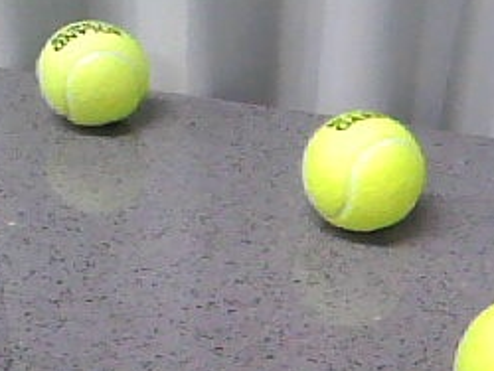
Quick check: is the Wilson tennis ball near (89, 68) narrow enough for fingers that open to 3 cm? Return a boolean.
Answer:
false
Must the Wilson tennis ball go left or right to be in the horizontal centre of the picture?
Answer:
right
